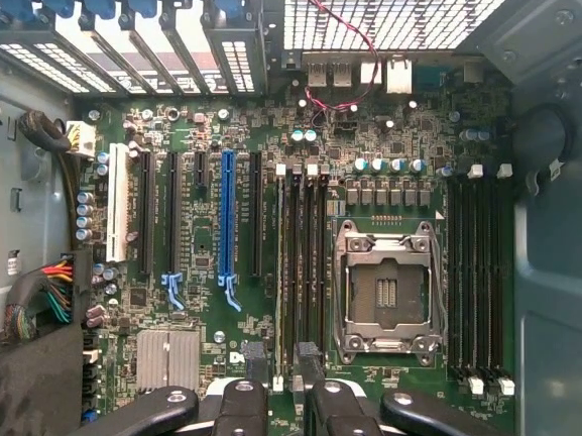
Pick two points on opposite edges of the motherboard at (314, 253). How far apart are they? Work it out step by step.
Physical size ≈ 30.9 cm
Edge pixels: (94, 259), (512, 248)
Apparent size = sqrt((512 - 94)^2 + (259 - 248)^2) = 418 px
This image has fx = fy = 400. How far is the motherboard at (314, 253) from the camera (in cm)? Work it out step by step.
Distance = focal length * physical size / apparent size = 400 * 30.9 / 418 = 29.6 cm
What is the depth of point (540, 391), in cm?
25.8
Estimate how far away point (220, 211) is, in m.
0.299
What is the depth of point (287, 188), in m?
0.294
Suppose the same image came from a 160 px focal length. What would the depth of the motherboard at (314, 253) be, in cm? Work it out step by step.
Distance = focal length * physical size / apparent size = 160 * 30.9 / 418 = 11.8 cm
